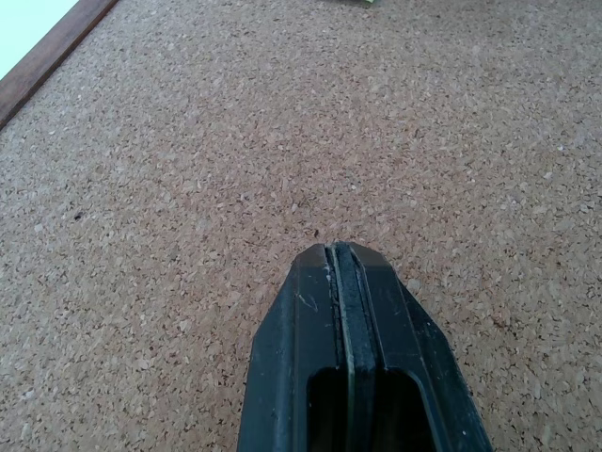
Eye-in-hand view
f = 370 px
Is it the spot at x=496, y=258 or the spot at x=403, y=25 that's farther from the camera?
Ranking the spot at x=496, y=258 and the spot at x=403, y=25 by depth, the farther comes out as the spot at x=403, y=25.
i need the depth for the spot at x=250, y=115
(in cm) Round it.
The spot at x=250, y=115 has a depth from the camera of 14 centimeters.
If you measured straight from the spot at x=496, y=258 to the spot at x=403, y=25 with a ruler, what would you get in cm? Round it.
The distance separating the spot at x=496, y=258 and the spot at x=403, y=25 is roughly 11 centimeters.
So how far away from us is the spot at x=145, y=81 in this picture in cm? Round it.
Looking through the camera, the spot at x=145, y=81 is about 15 centimeters away.
